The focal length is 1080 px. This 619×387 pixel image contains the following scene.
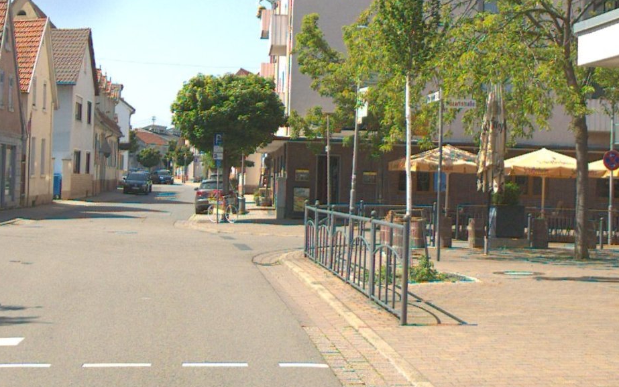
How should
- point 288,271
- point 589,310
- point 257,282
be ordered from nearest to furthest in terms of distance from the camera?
point 589,310, point 257,282, point 288,271

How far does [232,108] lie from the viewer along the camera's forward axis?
37.1 metres

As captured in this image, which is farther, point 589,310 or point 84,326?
point 589,310

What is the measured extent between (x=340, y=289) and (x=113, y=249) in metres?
8.98

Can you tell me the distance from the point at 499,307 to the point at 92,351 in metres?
4.98

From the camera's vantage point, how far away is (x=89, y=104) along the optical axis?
64012 millimetres

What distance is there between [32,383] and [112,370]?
66 cm

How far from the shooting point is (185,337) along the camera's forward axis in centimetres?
996

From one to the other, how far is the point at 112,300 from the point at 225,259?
24.7 feet

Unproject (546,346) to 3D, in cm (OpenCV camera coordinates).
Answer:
(201, 123, 937)

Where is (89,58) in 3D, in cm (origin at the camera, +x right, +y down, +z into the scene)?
(-1273, -747, 6190)

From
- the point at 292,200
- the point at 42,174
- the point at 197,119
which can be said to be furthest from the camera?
the point at 42,174

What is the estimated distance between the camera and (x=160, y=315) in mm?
11507

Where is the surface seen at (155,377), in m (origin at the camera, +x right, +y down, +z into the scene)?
(-1.10, 1.25, 7.68)

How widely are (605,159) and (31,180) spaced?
2385 centimetres

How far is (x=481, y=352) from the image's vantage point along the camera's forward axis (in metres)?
9.08

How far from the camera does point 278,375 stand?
7916mm

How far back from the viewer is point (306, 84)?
4049 cm

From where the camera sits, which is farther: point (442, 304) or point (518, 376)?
point (442, 304)

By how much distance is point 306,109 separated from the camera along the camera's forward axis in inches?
1594

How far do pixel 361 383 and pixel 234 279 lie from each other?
847 centimetres

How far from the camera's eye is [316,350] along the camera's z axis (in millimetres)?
9139

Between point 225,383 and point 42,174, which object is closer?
point 225,383
